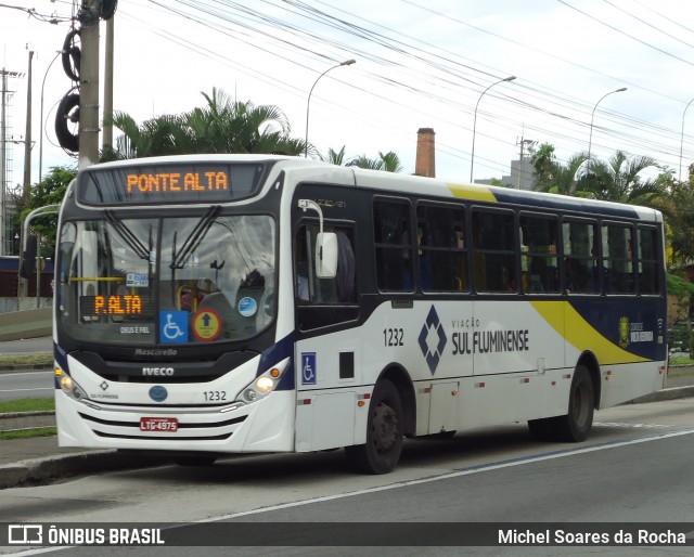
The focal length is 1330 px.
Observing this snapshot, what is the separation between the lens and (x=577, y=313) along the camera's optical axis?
57.5ft

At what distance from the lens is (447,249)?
14727mm

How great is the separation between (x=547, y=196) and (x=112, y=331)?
6.97 metres

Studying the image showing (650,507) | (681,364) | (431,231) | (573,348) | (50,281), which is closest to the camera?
(650,507)

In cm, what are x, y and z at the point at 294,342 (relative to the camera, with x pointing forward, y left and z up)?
(1205, 48, -59)

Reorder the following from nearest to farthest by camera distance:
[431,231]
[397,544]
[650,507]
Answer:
[397,544]
[650,507]
[431,231]

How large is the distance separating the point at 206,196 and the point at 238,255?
676 mm

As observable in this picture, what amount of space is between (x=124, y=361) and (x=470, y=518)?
3772 millimetres

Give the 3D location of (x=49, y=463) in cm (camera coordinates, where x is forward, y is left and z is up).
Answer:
(1250, 280, -174)

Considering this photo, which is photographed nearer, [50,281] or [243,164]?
[243,164]

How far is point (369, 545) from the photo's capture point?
8977mm

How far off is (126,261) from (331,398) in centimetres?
230

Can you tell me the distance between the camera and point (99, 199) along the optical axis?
12.8 meters

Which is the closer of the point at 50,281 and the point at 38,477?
the point at 38,477

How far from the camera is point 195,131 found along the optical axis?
30312mm

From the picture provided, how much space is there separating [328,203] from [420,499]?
3.10 metres

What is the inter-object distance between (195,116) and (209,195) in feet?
60.2

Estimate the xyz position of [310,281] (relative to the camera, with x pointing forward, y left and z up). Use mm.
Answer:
(12445, 340, -25)

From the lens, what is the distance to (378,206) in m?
13.6

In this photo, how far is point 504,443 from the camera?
17297 mm

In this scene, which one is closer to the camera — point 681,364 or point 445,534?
point 445,534

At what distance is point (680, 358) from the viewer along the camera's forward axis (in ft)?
140

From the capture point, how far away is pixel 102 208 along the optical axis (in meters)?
12.7
